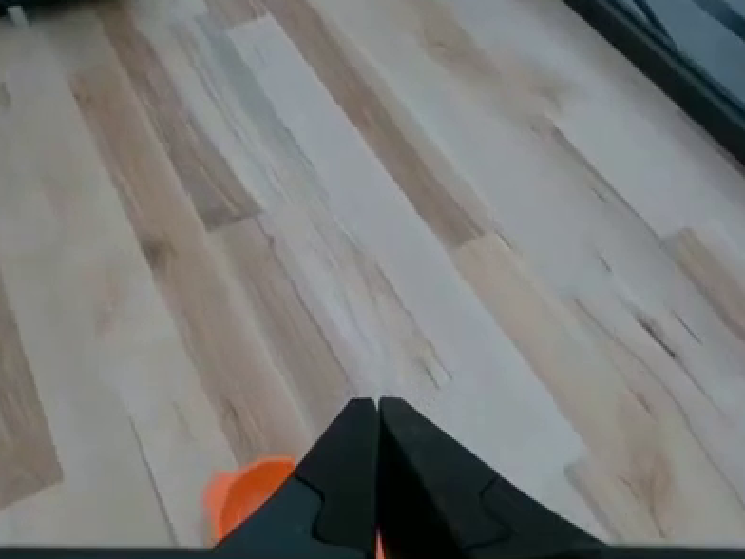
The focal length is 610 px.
If the small orange-red plastic scoop-cup is moved to line up with the still gripper, must that move be to the right? yep
Down or up — which way should the gripper shift in the frame to retreat from the small orange-red plastic scoop-cup? up
Would a 7 cm advance along the gripper axis leave the fingertips short of the level of the small orange-red plastic scoop-cup? yep
